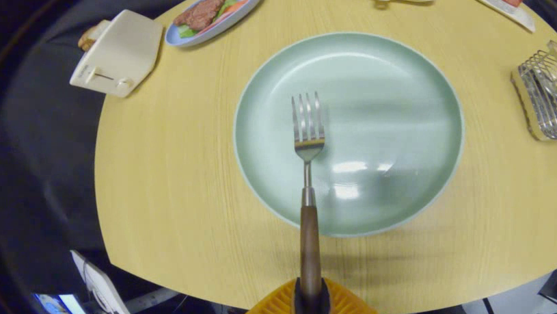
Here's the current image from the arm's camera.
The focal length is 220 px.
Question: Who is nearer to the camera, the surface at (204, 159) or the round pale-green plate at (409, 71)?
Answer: The round pale-green plate at (409, 71)

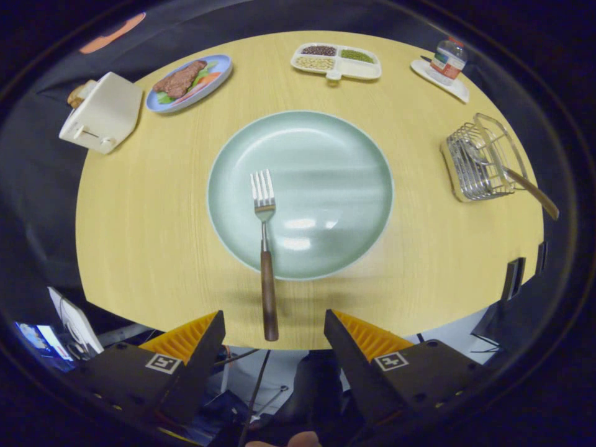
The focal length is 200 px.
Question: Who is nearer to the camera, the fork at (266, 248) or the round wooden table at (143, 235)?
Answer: The fork

